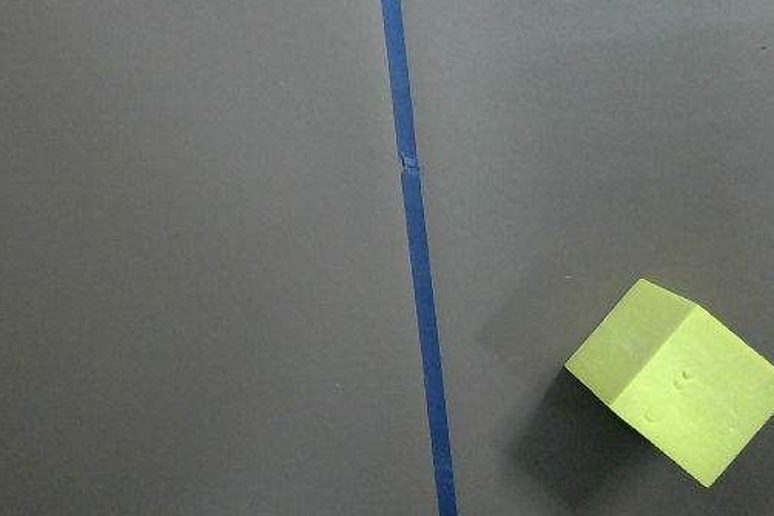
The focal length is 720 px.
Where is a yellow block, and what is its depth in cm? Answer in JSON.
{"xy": [662, 362], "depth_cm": 32.1}
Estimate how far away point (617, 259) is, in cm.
38.1
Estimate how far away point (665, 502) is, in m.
0.386
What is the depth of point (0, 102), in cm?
38.9
